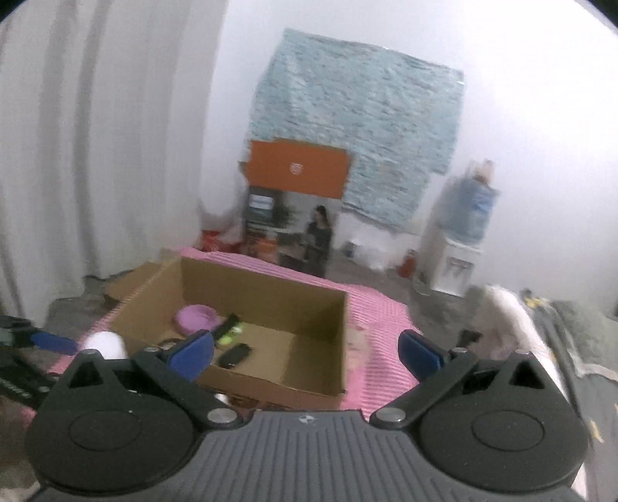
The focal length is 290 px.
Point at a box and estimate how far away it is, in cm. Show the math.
Location: (297, 180)
Opposite edges: (247, 196), (337, 214)
Size in the image = sqrt((337 - 247)^2 + (214 - 196)^2) = 92 px
Physical size: about 40.9 cm
Distance from the camera = focal length * physical size / size in the image = 290 * 40.9 / 92 = 128.9 cm
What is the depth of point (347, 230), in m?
1.928
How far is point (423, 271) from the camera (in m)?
1.833
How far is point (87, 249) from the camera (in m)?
1.109
